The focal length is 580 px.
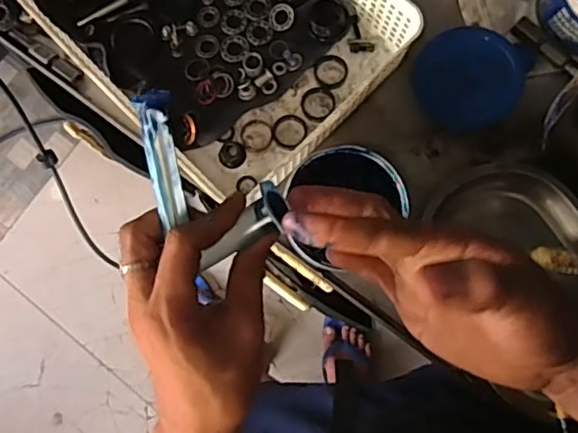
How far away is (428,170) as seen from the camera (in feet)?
1.876

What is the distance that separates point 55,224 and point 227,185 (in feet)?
3.467

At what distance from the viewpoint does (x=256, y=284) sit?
0.359 metres

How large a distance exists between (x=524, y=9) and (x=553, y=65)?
6.5 cm

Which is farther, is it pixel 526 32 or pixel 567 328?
pixel 526 32

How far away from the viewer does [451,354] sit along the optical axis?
0.359 meters

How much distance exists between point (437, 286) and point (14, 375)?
1413mm

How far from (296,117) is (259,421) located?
1.245 ft

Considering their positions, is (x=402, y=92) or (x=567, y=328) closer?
(x=567, y=328)

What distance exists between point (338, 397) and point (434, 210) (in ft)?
0.757

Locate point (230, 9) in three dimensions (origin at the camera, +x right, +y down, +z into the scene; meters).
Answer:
(-0.062, -0.220, 0.581)

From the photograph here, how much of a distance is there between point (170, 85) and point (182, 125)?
4.9 cm

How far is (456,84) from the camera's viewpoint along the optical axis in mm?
568

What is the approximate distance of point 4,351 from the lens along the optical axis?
142.9 cm

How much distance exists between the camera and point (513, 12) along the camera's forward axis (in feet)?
1.890

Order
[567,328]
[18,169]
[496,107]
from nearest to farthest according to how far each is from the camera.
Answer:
[567,328]
[496,107]
[18,169]

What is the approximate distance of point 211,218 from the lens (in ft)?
1.113

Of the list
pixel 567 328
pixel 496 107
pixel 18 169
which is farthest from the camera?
pixel 18 169

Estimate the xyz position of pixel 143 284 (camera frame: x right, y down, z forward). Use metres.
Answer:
(-0.085, 0.038, 0.342)

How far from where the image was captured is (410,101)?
58.0 cm

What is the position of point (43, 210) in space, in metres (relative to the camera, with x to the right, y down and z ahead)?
(-0.628, -0.021, 1.457)

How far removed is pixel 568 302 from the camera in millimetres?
313

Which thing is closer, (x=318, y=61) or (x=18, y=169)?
(x=318, y=61)
